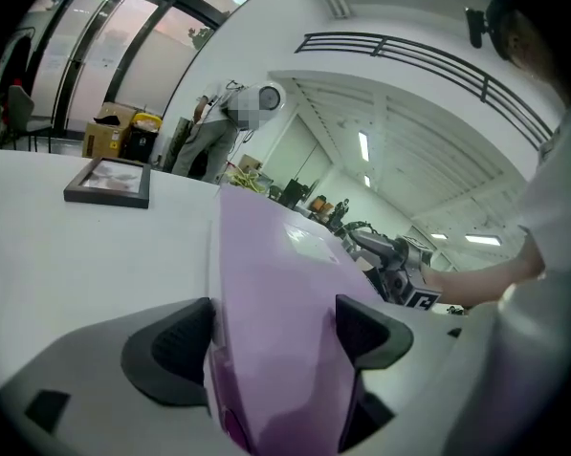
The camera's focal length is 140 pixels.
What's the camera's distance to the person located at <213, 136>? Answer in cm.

Approx. 98.8 cm

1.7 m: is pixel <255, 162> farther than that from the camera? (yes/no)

Yes

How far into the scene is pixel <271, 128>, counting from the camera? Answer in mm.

Approx. 2898 mm

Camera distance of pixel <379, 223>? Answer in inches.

Approx. 198.8 in

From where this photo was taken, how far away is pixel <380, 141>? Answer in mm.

Approx. 2558 mm

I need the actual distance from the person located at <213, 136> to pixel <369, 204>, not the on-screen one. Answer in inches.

Approx. 225.7 in

